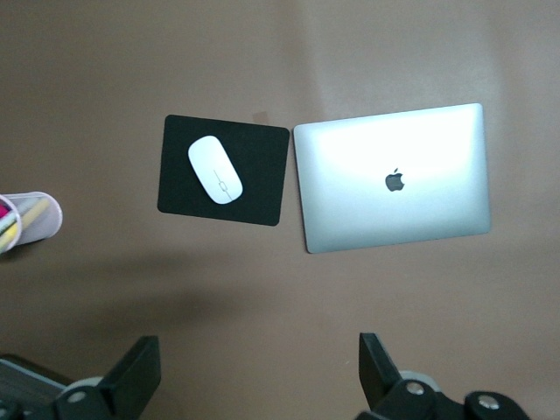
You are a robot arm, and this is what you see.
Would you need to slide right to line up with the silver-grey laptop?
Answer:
Yep
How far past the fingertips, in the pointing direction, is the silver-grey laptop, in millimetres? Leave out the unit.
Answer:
391
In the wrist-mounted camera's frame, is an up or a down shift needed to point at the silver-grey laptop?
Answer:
up
